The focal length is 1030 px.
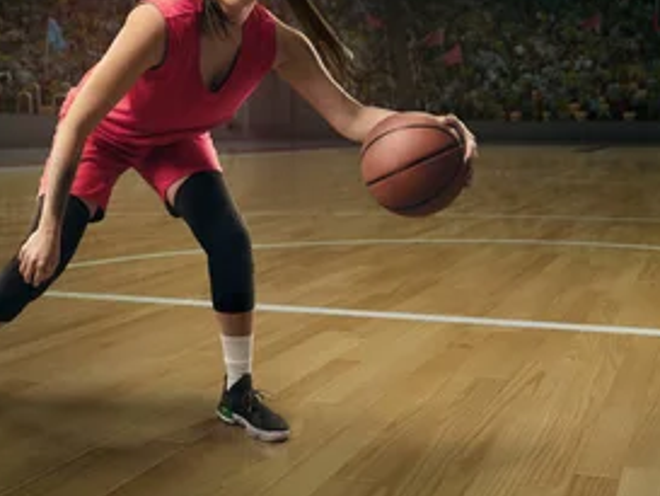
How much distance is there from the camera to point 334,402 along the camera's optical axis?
9.91 feet

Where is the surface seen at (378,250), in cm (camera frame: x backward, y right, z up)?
(-614, 29, -1)

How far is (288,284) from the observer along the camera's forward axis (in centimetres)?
503

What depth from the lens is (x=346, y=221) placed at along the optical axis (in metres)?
7.80

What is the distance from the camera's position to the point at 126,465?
2533 millimetres

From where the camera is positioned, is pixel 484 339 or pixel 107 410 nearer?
pixel 107 410

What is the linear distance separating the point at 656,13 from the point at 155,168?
23.6 metres

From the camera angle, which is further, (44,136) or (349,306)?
(44,136)

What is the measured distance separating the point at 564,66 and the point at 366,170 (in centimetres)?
2331

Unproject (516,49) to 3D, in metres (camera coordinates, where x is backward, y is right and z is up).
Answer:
(-25.95, 4.76, 5.07)

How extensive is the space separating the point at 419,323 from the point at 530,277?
50.2 inches

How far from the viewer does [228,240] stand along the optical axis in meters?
2.79

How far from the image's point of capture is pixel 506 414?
2859 mm

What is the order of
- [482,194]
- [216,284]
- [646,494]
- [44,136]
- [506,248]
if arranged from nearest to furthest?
[646,494] < [216,284] < [506,248] < [482,194] < [44,136]

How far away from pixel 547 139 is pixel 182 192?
2201 centimetres

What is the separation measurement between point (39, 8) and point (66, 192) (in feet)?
64.0

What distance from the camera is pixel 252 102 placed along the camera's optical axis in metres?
26.3

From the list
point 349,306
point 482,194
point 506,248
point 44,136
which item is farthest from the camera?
point 44,136

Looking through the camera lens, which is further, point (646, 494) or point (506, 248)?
point (506, 248)

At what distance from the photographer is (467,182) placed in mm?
2918

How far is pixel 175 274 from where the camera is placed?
531 cm

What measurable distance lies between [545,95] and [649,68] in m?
2.58

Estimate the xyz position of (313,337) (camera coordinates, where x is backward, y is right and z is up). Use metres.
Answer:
(-3.86, -0.06, -0.33)
